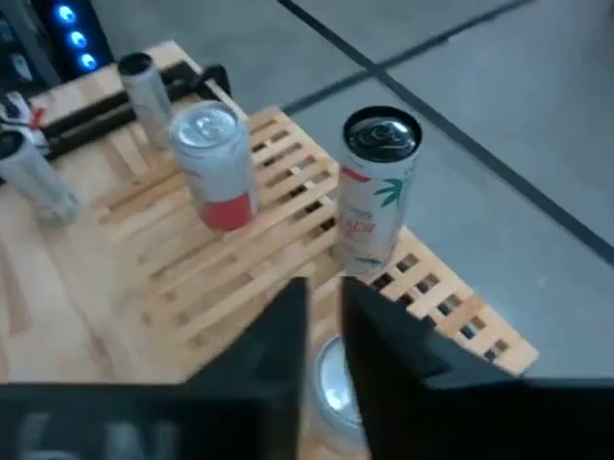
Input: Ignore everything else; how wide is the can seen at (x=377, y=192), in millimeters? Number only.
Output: 48
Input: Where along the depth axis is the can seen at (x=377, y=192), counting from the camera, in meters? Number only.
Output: 0.290
